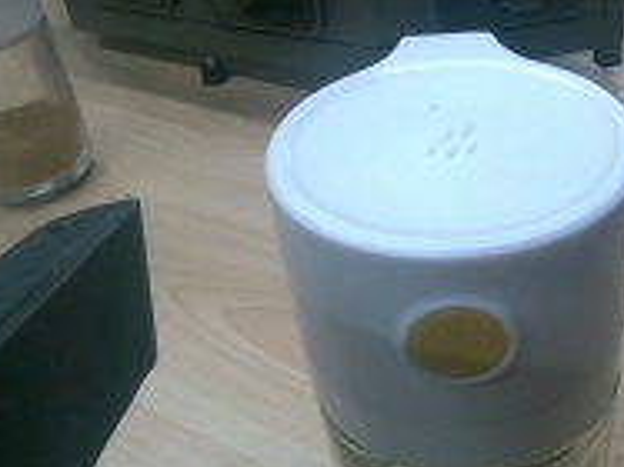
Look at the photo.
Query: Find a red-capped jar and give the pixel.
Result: No red-capped jar visible
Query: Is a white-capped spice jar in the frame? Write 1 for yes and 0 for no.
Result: 1
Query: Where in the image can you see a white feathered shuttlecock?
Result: No white feathered shuttlecock in this image
